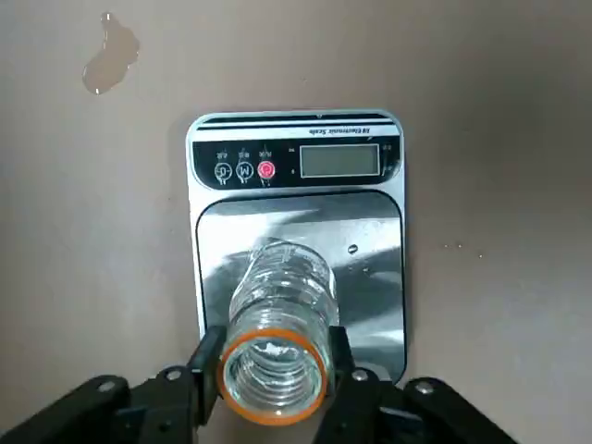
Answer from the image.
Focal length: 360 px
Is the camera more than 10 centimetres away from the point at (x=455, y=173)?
yes
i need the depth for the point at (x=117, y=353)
Somewhere near 26.7 centimetres.
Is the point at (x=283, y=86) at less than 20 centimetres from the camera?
no
